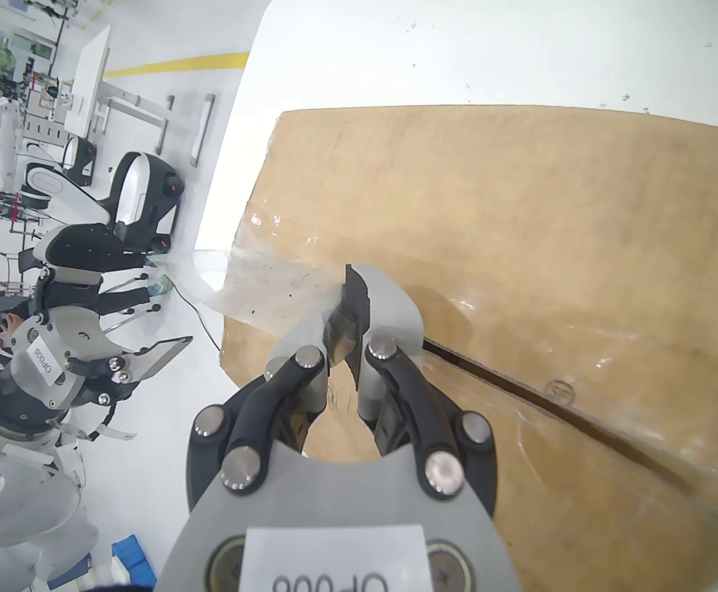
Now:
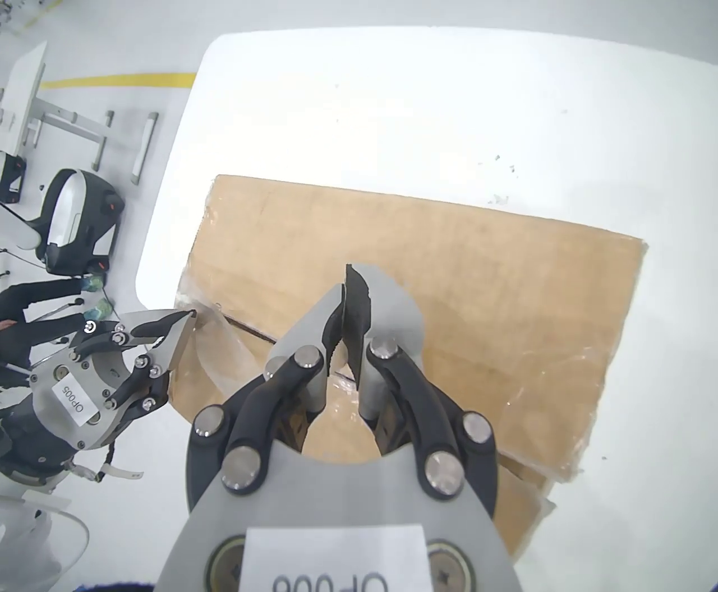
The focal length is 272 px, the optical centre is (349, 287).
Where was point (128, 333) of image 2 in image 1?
moved
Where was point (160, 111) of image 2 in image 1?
[216, 92]
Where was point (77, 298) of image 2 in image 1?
[142, 273]
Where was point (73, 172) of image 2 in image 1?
[138, 155]
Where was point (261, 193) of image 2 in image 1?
[335, 123]
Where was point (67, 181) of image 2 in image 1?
[132, 162]
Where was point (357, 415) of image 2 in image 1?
hidden
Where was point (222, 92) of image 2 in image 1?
[281, 51]
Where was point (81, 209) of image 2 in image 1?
[145, 190]
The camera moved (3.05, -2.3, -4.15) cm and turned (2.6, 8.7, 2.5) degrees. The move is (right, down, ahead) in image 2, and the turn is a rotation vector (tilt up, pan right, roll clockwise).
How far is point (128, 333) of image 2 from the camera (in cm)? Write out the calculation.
In image 1: it moved, so can't triangulate
Depth by eye ~ 19.2 cm
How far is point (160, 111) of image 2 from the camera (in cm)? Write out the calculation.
In image 1: (216, 92)
Lens distortion: too large to triangulate
Depth by eye ~ 162.1 cm
